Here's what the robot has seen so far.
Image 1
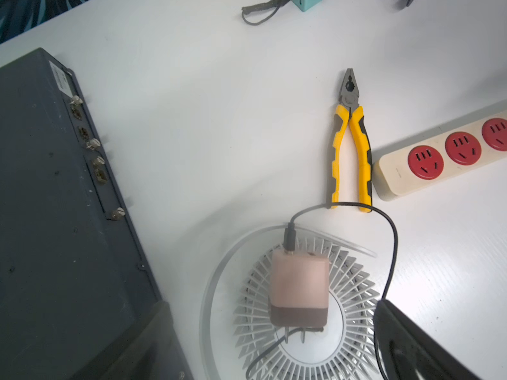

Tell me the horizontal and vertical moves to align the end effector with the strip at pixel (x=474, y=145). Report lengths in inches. 8.8in to the right and 0.7in up, roughly.
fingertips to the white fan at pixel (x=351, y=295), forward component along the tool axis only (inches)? Still 2.4in.
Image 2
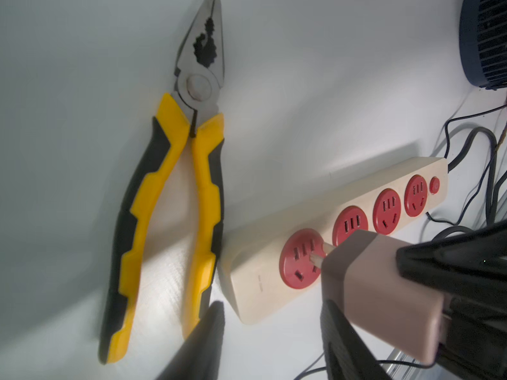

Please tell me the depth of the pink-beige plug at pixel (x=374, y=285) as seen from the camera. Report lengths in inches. Maybe 3.3in.
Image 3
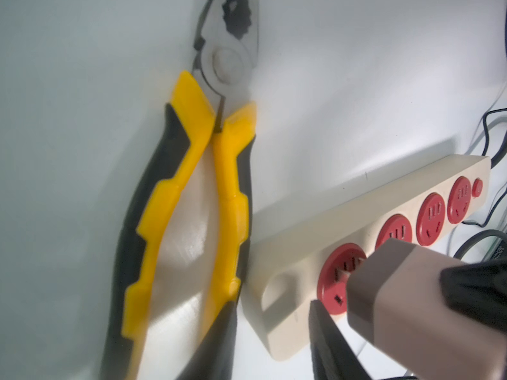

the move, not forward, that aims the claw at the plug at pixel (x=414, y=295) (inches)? Move 2.0in to the right and 0.9in up.
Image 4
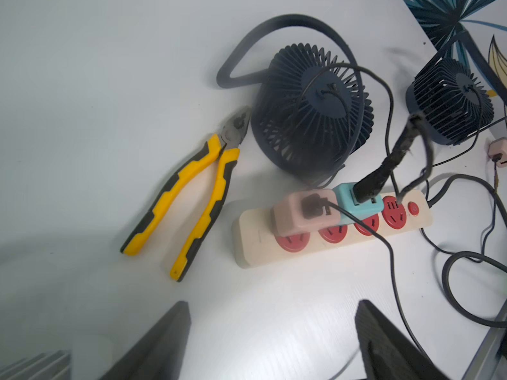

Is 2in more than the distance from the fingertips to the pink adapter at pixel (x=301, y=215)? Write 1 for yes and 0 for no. 0
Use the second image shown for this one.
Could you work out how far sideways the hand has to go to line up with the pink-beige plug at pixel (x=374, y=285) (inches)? Should be 1.6in to the right.
